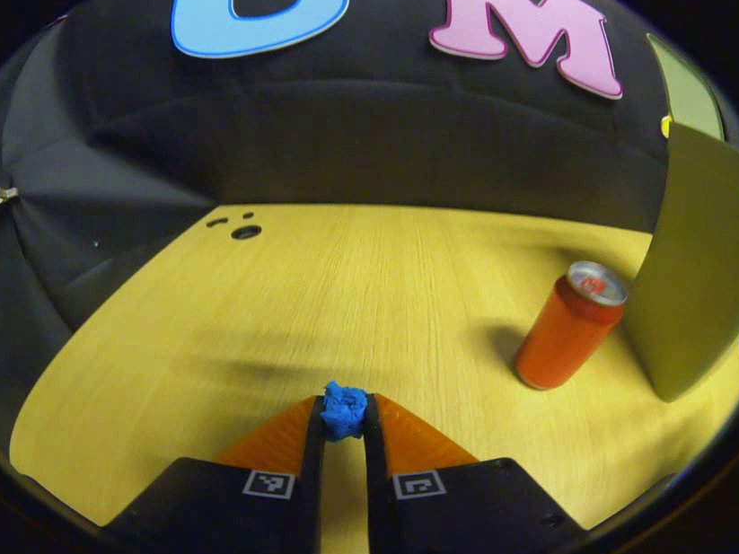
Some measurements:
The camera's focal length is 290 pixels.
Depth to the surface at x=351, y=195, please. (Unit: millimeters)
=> approx. 505mm
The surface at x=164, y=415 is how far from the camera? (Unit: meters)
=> approx. 0.167m
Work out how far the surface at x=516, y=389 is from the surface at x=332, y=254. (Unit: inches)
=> approx. 11.4in
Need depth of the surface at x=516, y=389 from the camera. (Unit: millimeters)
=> approx. 209mm
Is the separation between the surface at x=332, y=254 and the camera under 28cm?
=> no
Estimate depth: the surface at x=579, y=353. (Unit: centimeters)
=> approx. 16.3cm
